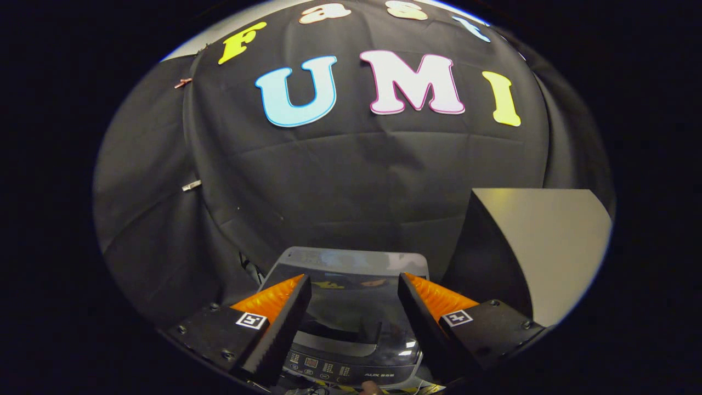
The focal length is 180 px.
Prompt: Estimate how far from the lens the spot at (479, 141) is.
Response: I'd say 0.506 m.

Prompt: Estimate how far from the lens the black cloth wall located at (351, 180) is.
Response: I'd say 0.630 m.

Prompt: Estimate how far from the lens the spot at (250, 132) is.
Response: I'd say 0.551 m.

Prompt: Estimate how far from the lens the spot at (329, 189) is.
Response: I'd say 0.653 m.

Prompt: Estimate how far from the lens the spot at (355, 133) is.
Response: I'd say 0.544 m.

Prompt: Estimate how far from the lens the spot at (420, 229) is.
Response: I'd say 0.710 m.

